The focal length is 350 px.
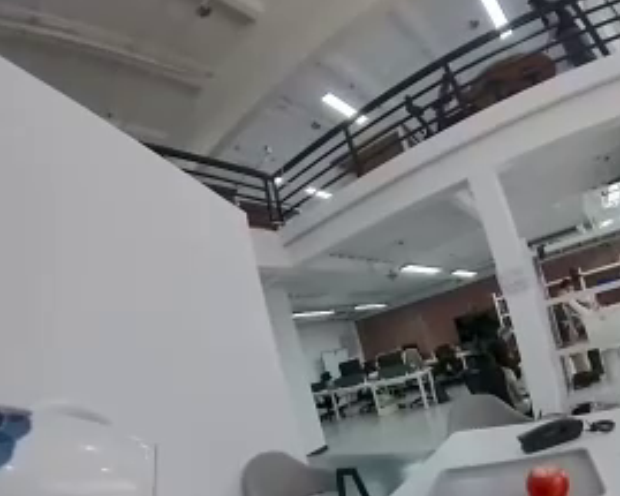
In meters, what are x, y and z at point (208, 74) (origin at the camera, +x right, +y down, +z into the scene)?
(-1.773, -3.008, 6.038)

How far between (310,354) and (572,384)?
428.8 centimetres

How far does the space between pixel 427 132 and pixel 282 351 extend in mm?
3615

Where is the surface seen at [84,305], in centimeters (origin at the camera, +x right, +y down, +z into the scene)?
(-83.0, 17.2, 119.0)

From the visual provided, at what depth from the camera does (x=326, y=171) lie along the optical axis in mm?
4205

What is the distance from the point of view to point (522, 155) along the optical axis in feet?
8.36

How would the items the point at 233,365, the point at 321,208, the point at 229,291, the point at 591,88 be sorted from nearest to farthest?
the point at 233,365 < the point at 229,291 < the point at 591,88 < the point at 321,208

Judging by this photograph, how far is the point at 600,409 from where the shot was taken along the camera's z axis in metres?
1.71

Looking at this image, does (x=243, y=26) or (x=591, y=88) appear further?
(x=243, y=26)

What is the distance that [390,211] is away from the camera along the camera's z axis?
3.33 meters

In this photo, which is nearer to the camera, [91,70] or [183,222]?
[183,222]

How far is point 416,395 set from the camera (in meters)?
5.75

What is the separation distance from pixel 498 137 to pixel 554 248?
102.3 centimetres

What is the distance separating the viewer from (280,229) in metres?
4.33

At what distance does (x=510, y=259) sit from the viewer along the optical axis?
8.230 ft

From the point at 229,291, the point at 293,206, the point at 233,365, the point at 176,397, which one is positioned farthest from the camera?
the point at 293,206

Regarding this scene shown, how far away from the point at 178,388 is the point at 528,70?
12.260 feet

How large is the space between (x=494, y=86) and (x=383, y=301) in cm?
431.0

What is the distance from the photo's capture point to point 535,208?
4.30 metres

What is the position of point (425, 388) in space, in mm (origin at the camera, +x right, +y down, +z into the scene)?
(2081, 2520, 5707)

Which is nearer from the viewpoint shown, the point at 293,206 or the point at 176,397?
the point at 176,397

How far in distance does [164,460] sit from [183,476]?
0.10 metres

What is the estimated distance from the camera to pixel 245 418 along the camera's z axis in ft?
4.72
